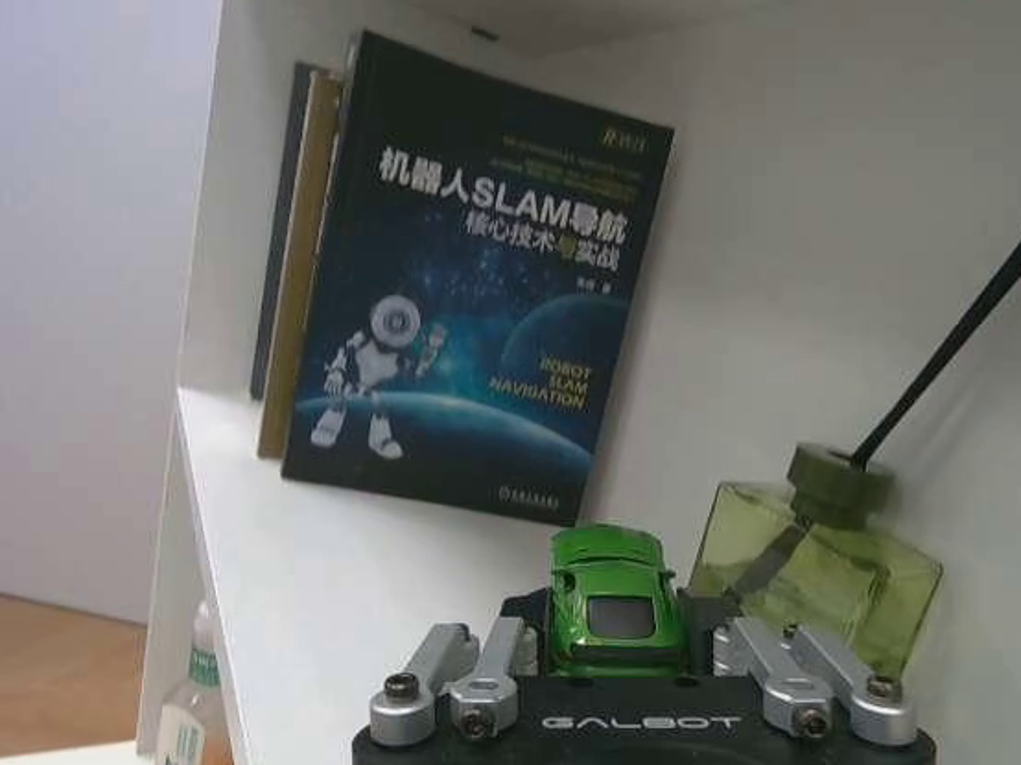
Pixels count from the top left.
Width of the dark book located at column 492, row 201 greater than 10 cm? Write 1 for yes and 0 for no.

1

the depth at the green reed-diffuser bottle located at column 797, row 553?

About 28.3 cm.

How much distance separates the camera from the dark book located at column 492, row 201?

The dark book located at column 492, row 201 sits about 41.6 cm away.

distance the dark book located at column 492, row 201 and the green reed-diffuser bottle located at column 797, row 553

They're about 26.5 cm apart.

